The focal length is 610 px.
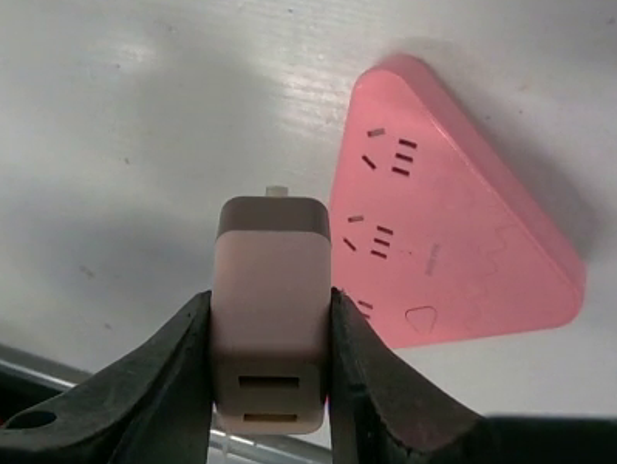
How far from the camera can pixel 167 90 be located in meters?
0.30

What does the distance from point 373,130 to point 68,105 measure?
0.17 metres

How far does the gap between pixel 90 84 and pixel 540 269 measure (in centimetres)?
23.3

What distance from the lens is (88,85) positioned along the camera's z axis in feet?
1.01

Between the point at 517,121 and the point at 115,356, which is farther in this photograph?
the point at 115,356

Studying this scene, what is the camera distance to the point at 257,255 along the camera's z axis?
13.5 cm

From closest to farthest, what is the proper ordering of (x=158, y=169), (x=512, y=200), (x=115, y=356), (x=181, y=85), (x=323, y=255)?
(x=323, y=255), (x=512, y=200), (x=181, y=85), (x=158, y=169), (x=115, y=356)

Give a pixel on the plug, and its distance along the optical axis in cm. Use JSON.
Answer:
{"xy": [271, 314], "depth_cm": 12.8}

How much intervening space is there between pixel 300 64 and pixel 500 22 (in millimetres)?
88

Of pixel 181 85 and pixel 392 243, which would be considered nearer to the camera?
pixel 392 243

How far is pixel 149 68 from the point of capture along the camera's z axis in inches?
11.68

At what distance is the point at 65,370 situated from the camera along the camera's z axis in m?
0.41

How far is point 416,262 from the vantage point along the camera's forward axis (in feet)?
0.89

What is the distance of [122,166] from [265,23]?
11.3 centimetres

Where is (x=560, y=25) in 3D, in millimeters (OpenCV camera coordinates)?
(103, -84, 249)

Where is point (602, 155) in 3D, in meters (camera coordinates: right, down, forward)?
(0.129, -0.034, 0.270)

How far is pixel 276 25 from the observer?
0.27 metres

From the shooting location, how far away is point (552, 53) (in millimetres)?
255
